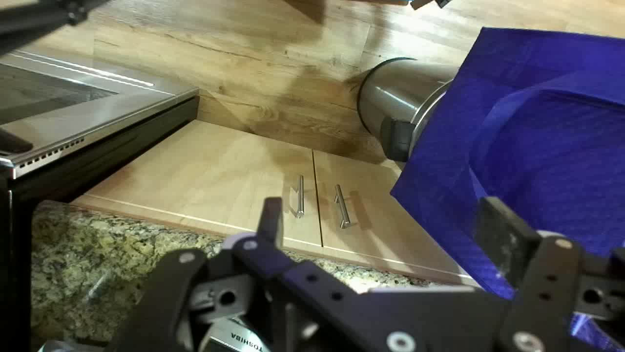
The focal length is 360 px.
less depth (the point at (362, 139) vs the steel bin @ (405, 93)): The steel bin @ (405, 93).
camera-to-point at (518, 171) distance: 0.44 m.
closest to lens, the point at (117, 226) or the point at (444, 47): The point at (117, 226).
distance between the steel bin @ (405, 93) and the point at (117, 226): 0.62 m.
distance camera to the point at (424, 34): 1.22 m.
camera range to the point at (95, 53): 1.19 m.
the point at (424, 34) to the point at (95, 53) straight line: 1.10 m.
